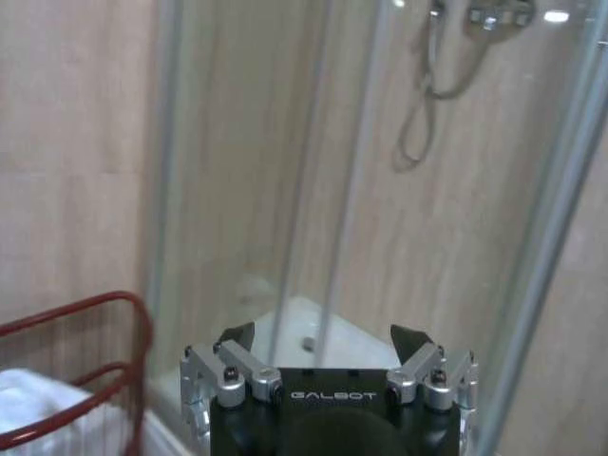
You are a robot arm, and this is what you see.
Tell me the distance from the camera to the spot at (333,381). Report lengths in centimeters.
14.9 cm.
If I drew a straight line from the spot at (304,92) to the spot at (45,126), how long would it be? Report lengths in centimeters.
46.5 cm.
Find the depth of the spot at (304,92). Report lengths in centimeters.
57.1 cm.
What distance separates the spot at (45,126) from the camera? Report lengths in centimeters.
55.2 cm.
